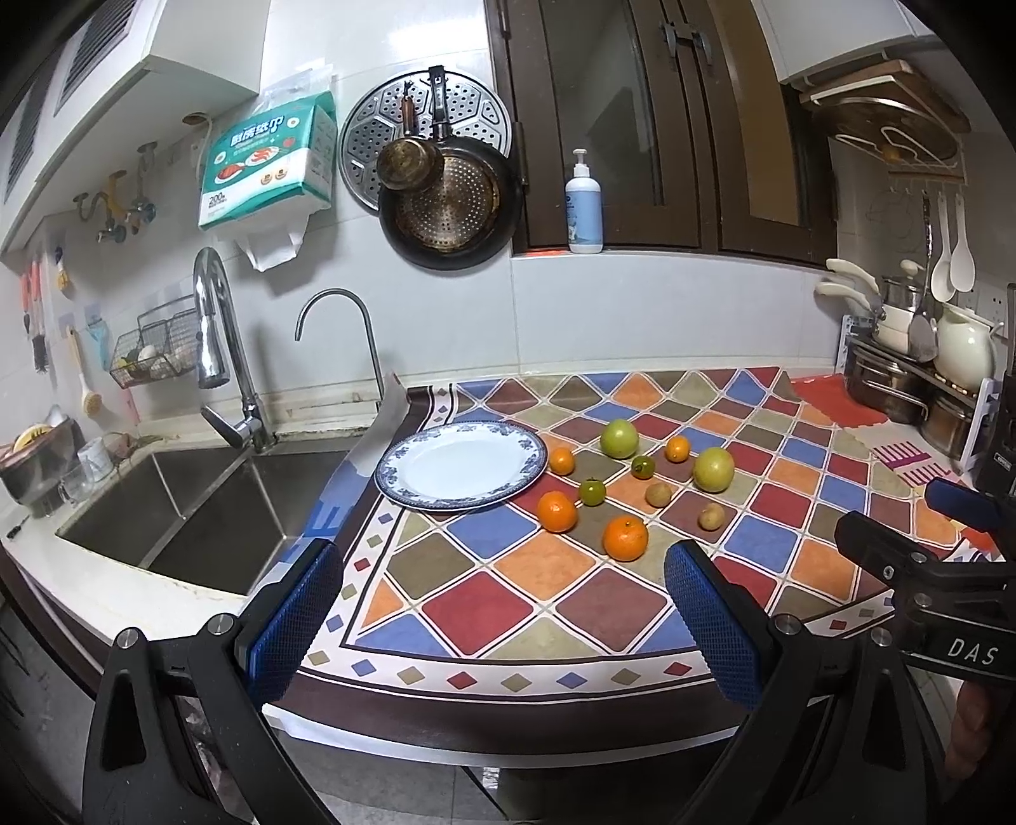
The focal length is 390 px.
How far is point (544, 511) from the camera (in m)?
0.362
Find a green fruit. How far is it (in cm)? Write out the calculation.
Pixel: (619, 439)
Edge pixels: (612, 458), (627, 420)
Span in the image = sqrt((627 - 612)**2 + (458 - 420)**2) = 41 px
Real span ~ 5.0 cm
Distance from the camera = focal length * real span / span in the image = 390 * 5.0 / 41 = 47.6 cm
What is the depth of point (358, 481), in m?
0.504
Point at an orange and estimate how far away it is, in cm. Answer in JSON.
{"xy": [626, 537], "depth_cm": 31.8}
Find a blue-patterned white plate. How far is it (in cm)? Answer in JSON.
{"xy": [467, 465], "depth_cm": 50.4}
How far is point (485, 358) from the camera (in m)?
0.679
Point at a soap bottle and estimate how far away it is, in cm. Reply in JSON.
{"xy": [583, 207], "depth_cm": 56.2}
